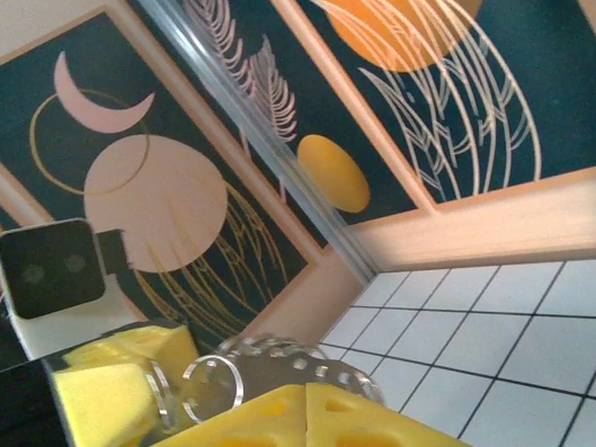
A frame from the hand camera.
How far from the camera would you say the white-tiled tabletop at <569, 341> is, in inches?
18.4 inches
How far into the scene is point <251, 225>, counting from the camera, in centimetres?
88.9 centimetres
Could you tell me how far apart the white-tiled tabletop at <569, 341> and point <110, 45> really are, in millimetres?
846 millimetres
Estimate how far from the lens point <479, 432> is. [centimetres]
44.6 centimetres
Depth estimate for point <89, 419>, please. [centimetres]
14.3 centimetres
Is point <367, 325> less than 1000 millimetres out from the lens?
yes
